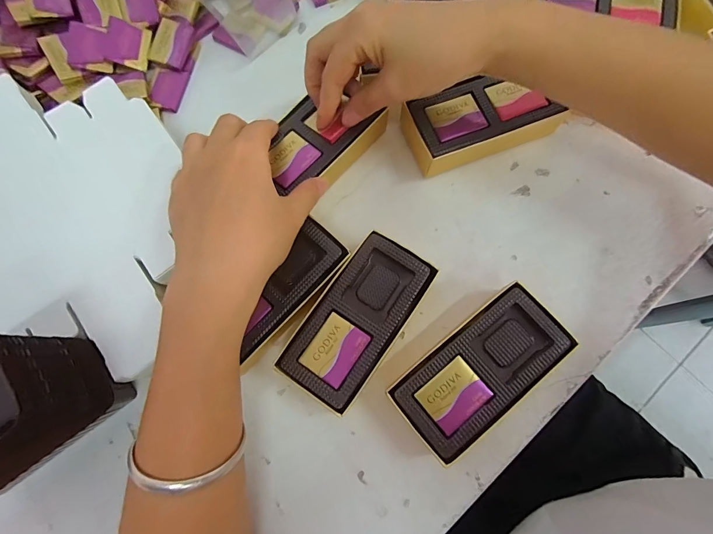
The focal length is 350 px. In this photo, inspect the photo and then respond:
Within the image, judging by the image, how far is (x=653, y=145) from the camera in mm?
222

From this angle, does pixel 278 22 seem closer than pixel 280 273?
No

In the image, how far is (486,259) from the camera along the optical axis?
0.873 feet

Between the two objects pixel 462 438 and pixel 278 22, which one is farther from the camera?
pixel 278 22

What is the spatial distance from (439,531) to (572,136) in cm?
31.0

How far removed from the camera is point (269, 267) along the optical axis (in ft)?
0.638

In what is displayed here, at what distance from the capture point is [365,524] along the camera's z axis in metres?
0.228

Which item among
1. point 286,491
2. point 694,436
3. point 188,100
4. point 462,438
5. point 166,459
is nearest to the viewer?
point 166,459

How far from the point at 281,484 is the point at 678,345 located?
1157mm

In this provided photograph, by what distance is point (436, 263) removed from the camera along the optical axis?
0.881 ft

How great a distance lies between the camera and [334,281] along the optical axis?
235 mm

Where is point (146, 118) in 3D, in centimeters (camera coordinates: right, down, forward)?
(-16.1, -11.4, 26.5)

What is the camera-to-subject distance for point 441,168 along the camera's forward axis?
28.2 cm

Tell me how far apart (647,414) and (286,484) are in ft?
3.519

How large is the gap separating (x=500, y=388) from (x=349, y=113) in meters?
0.212

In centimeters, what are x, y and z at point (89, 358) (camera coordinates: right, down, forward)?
(-17.2, 5.9, 22.4)

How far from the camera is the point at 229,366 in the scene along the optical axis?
17.8 centimetres

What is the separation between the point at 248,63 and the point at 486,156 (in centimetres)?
22.8

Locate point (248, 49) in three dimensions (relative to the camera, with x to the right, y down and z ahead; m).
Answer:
(-0.098, -0.198, 0.314)

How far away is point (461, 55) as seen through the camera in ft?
0.661

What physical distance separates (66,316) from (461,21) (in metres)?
0.313

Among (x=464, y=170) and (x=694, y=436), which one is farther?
(x=694, y=436)

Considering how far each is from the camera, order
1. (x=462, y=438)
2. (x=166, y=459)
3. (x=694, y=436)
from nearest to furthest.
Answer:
(x=166, y=459), (x=462, y=438), (x=694, y=436)
